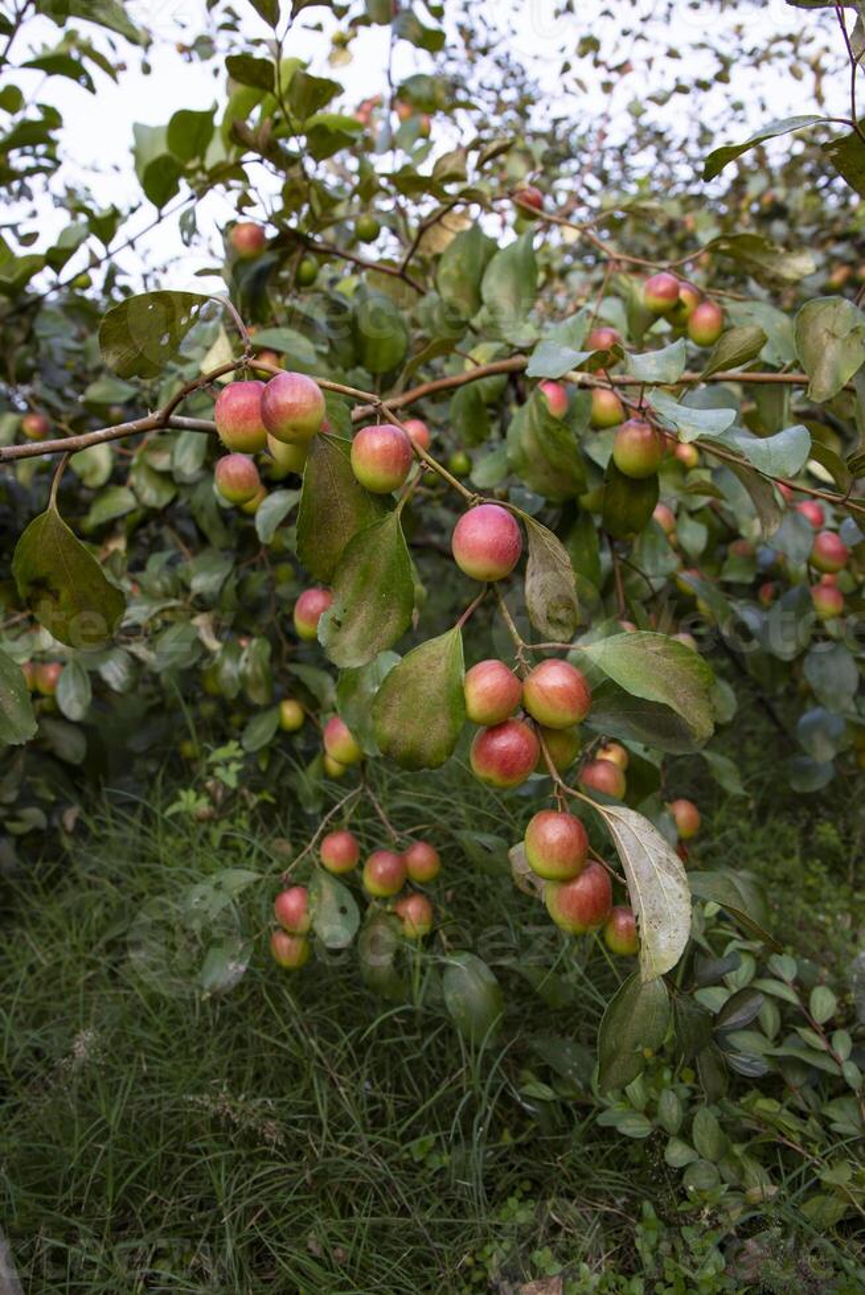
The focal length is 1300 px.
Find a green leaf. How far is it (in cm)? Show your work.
Pixel: (652, 888)
Endpoints: (628, 809), (673, 966)
Size in pixels = √((673 - 628)² + (966 - 809)²) = 163 px
Actual size ≈ 5.9 cm
Distance = focal length × actual size / size in pixels = 1300 × 5.9 / 163 = 47.1 cm
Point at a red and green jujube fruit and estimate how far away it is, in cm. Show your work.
Pixel: (487, 542)
Endpoints: (486, 580), (488, 504)
Size in pixels = √((488 - 486)² + (580 - 504)²) = 76 px
Actual size ≈ 2.9 cm
Distance = focal length × actual size / size in pixels = 1300 × 2.9 / 76 = 49.6 cm
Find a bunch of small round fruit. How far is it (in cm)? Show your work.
Pixel: (373, 883)
Endpoints: (270, 937), (441, 859)
Size in pixels = √((441 - 270)² + (937 - 859)²) = 188 px
Actual size ≈ 10.3 cm
Distance = focal length × actual size / size in pixels = 1300 × 10.3 / 188 = 71.2 cm
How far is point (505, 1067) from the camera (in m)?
0.78
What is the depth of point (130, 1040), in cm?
80.5
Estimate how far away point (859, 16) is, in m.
0.53
